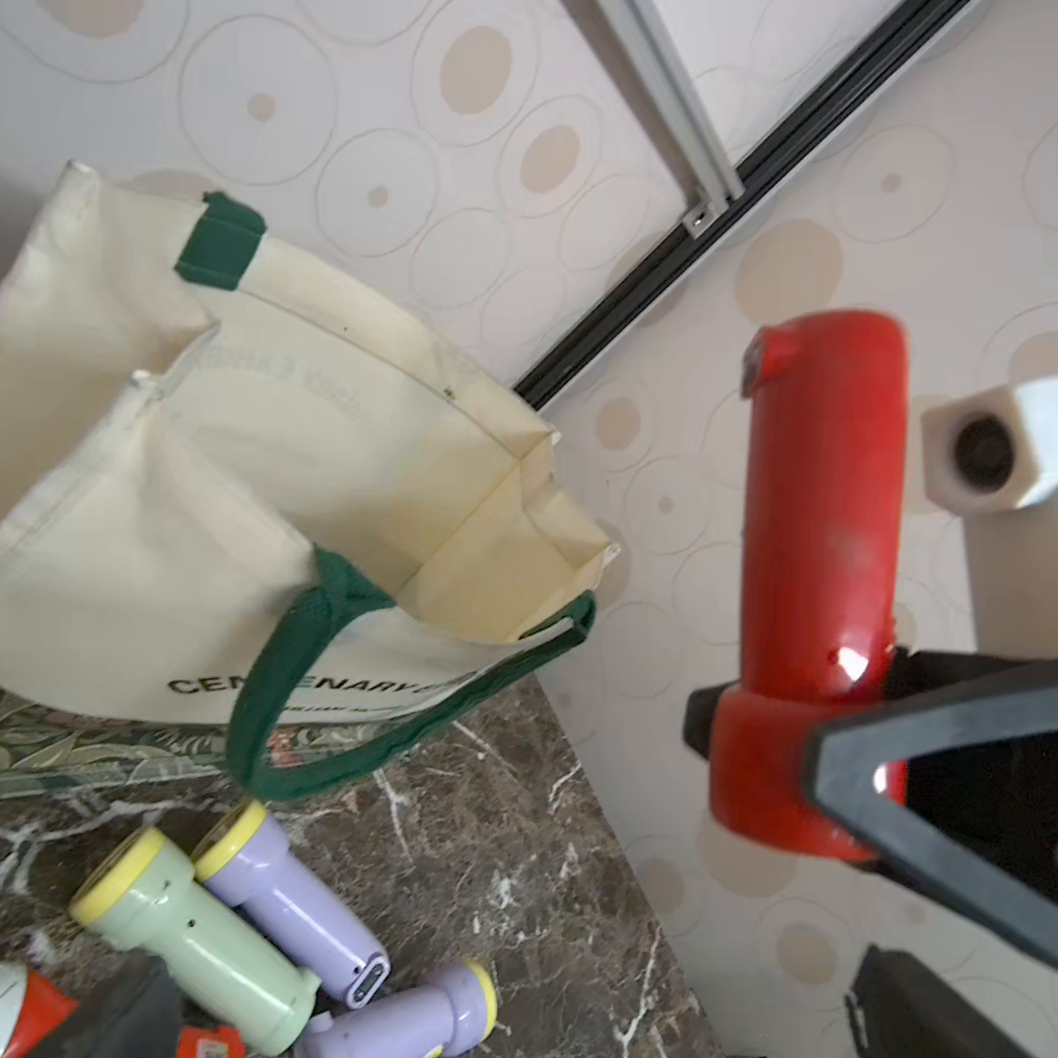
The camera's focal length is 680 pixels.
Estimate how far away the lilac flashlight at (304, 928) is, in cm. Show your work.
Real span: about 12.2 cm
Edge pixels: (217, 826), (366, 1001)
Apparent span = sqrt((366 - 217)^2 + (1001 - 826)^2) = 230 px
Depth = focal length * real span / apparent span = 680 * 12.2 / 230 = 36.1 cm
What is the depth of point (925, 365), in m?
0.634
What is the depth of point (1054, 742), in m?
0.156
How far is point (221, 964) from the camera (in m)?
0.321
